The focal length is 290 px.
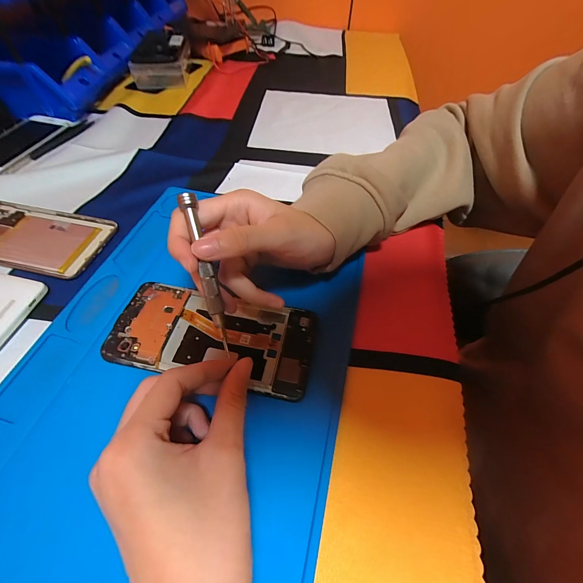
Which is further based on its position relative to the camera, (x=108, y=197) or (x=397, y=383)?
(x=108, y=197)

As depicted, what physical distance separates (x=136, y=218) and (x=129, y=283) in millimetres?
87

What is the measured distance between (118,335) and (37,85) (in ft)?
1.32

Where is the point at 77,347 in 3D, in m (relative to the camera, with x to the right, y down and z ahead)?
(-0.159, 0.042, 0.212)

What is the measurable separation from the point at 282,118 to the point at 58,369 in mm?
422

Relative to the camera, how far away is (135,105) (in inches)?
19.31

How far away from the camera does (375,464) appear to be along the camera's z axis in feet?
0.57

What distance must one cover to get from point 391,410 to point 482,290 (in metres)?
0.43

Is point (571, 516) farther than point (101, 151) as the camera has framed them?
No

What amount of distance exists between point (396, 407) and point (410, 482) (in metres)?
0.04

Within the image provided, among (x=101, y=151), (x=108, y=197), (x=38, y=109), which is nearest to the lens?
(x=108, y=197)

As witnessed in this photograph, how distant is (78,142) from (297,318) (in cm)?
38.2

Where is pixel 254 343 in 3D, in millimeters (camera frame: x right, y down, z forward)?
(-28, 39, 216)

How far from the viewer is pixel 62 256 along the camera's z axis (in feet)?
0.86

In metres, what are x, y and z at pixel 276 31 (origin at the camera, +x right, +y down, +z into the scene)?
(-0.035, -0.630, 0.691)

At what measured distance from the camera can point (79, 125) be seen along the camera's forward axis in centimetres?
40.8

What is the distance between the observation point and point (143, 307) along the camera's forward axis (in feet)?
0.74

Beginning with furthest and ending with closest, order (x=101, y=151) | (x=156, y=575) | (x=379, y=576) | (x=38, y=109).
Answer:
(x=38, y=109)
(x=101, y=151)
(x=379, y=576)
(x=156, y=575)

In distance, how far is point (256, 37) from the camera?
624 mm

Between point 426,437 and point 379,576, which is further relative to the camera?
point 426,437

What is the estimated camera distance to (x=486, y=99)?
11.27 inches

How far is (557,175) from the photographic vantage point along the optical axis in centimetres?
24.9

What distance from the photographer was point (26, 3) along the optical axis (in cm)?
40.5
